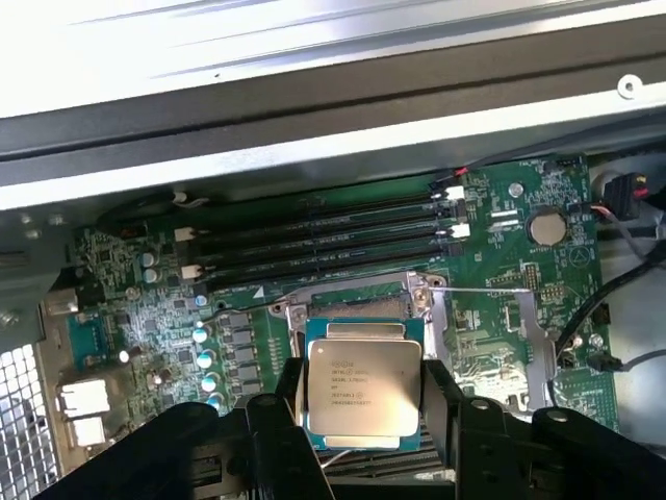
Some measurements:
Q: Moving the green motherboard located at (193, 283) away from the photo's centre by pushing: which side is the pusher on, left or right? Return JSON.
A: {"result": "right"}
Q: If the green motherboard located at (193, 283) were slid straight up to the top edge of the photo, would it still be in the right half? Return JSON.
A: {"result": "no"}
